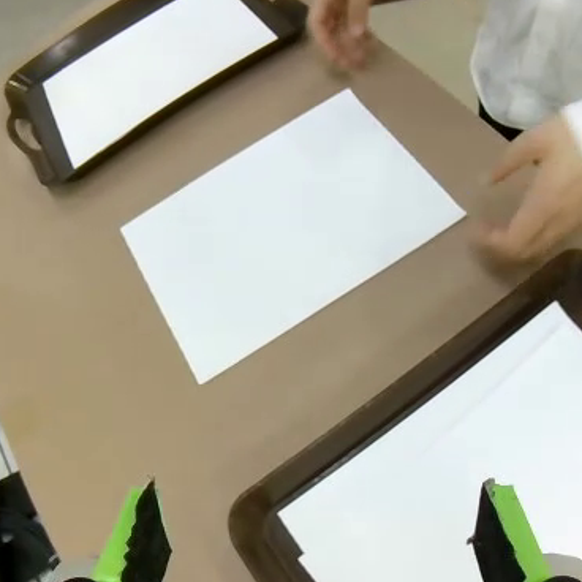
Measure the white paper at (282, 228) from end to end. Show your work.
Actual size ≈ 29.0 cm
Edge pixels: (160, 306), (405, 152)
Size in the image = √((405 − 160)² + (306 − 152)²) = 289 px
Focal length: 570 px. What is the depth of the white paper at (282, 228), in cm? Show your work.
Depth = focal length × actual size / size in the image = 570 × 29.0 / 289 = 57.2 cm
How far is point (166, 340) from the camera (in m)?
0.529
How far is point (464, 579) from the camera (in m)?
0.403
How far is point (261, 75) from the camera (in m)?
0.641
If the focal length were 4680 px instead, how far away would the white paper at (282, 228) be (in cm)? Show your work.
Depth = focal length × actual size / size in the image = 4680 × 29.0 / 289 = 469.6 cm
